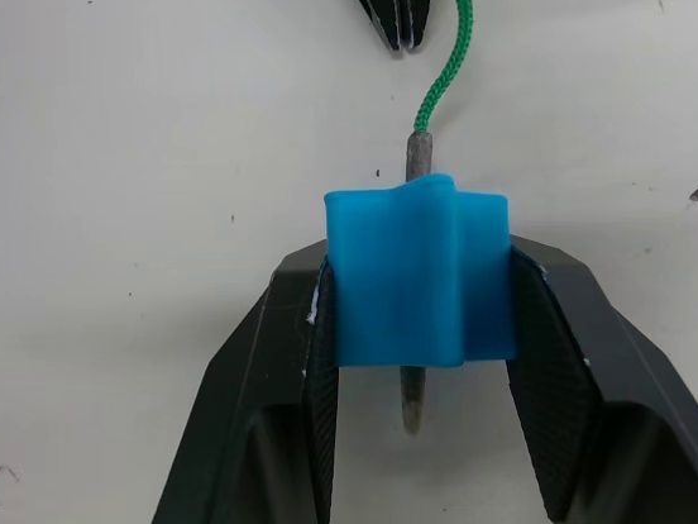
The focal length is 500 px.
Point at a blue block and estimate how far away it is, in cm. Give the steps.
Location: (417, 251)
Edge pixels: (415, 181), (424, 365)
Apparent span = sqrt((424 - 415)^2 + (365 - 181)^2) = 184 px
True span ≈ 2.9 cm
Depth = focal length * true span / apparent span = 500 * 2.9 / 184 = 7.9 cm
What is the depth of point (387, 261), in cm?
8.2
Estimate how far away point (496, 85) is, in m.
0.109
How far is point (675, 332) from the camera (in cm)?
9.7
